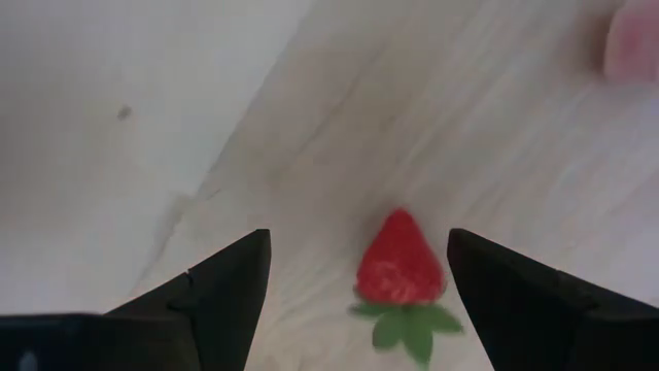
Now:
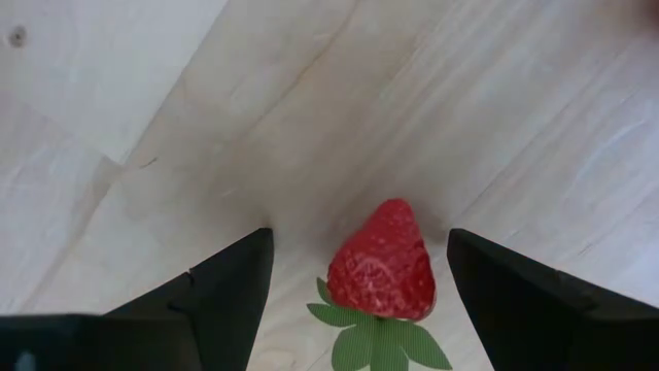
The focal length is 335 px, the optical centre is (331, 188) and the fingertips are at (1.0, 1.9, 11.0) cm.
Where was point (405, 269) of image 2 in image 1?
[411, 266]
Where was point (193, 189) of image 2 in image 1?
[245, 213]
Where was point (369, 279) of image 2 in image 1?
[385, 278]
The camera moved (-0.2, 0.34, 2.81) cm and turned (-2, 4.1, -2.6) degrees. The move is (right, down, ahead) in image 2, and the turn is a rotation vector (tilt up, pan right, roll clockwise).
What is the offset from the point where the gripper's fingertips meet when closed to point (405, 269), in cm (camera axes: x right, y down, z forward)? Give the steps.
In image 1: (411, 266)
Lens distortion: small
With the camera's turn undone = (411, 266) rotated by (2, -4.1, 2.6) degrees = (382, 256)
Disparity in x = 382 - 405 = -23 px
Pixels from centre = 382 - 331 = 51 px
Depth = (focal length * move right - pixels from centre * move ahead) / disparity = (335 * (-0.2) - 51 * 2.81) / (-23) = (-67 - 143.31) / (-23) = -210.31 / (-23) = 9.1 cm
Right of the camera = (x - centre x) * depth / focal length = (405 - 331) * 9.1 / 335 = 2.0 cm
Down from the camera = (y - centre y) * depth / focal length = (269 - 188) * 9.1 / 335 = 2.2 cm
From the fingertips = (right, down, depth) - fingertips = (2.0, 2.2, 9.1) - (1.0, 1.9, 11.0) = (1.0, 0.3, -1.9) cm
Between the fingers? yes
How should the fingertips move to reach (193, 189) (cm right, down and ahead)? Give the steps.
In image 1: (245, 213)
Lens distortion: small
With the camera's turn undone = (245, 213) rotated by (2, -4.1, 2.6) degrees = (218, 197)
Disparity in x = 218 - 193 = 25 px
Pixels from centre = 218 - 331 = -113 px
Depth = (focal length * move right - pixels from centre * move ahead) / disparity = (335 * (-0.2) - (-113) * 2.81) / 25 = (-67 - (-317.53)) / 25 = 250.53 / 25 = 10.0 cm
Right of the camera = (x - centre x) * depth / focal length = (193 - 331) * 10.0 / 335 = -4.1 cm
Down from the camera = (y - centre y) * depth / focal length = (189 - 188) * 10.0 / 335 = 0.0 cm
From the fingertips = (right, down, depth) - fingertips = (-4.1, 0.0, 10.0) - (1.0, 1.9, 11.0) = (-5.1, -1.9, -1.0) cm
Between the fingers? no
